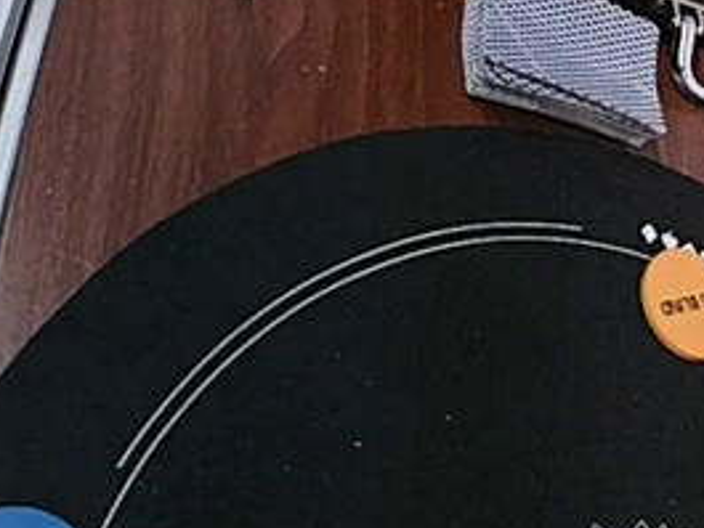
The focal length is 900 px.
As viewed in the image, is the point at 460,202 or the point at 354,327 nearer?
the point at 354,327

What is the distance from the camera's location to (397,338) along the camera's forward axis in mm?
307

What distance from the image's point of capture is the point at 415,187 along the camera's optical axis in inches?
13.22

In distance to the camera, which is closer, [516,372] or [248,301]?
[248,301]

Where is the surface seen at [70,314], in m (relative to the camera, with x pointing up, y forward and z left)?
(-0.016, 0.273, 0.088)

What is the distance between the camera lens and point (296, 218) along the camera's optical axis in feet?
1.03

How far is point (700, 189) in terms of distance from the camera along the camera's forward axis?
0.39 m

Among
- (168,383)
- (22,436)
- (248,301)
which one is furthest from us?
(248,301)

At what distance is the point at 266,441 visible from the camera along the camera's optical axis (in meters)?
0.28

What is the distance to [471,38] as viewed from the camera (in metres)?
0.37

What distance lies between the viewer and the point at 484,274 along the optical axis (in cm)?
33.0

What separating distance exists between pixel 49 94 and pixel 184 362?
110 millimetres

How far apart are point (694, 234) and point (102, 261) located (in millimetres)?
248

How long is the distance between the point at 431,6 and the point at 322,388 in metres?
0.18

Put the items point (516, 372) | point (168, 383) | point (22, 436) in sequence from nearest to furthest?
point (22, 436) → point (168, 383) → point (516, 372)

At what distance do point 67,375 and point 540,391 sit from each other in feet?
0.54

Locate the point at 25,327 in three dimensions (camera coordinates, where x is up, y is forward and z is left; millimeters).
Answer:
(-20, 269, 102)

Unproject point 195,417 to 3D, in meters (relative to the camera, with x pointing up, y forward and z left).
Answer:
(-0.047, 0.273, 0.048)

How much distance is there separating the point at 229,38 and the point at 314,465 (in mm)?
167

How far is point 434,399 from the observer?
0.30m

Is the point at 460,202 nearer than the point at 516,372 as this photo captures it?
No

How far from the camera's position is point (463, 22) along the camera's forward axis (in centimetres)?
37.8

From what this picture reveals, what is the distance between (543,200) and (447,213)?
0.04 meters
